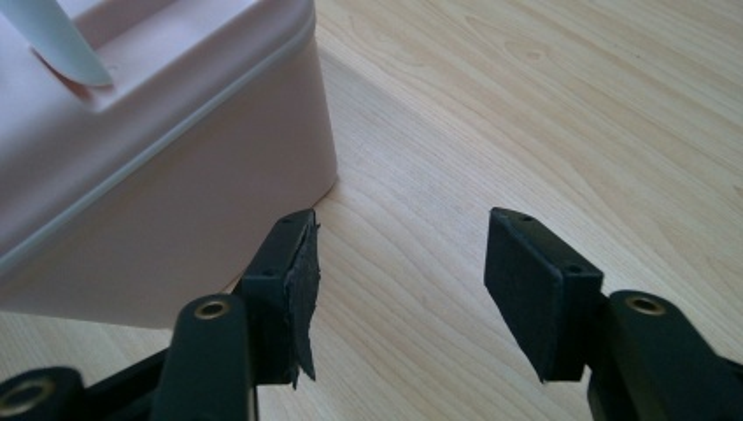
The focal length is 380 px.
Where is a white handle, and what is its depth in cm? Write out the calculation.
Location: (55, 39)
Edge pixels: (41, 55), (74, 27)
Apparent span = sqrt((74 - 41)^2 + (55 - 27)^2) = 43 px
Actual span: about 1.1 cm
Distance from the camera = focal length * actual span / apparent span = 380 * 1.1 / 43 = 9.7 cm
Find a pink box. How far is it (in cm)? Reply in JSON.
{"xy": [149, 167], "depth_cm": 12.0}
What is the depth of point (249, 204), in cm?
18.3
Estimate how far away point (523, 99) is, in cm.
27.4
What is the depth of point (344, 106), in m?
0.276
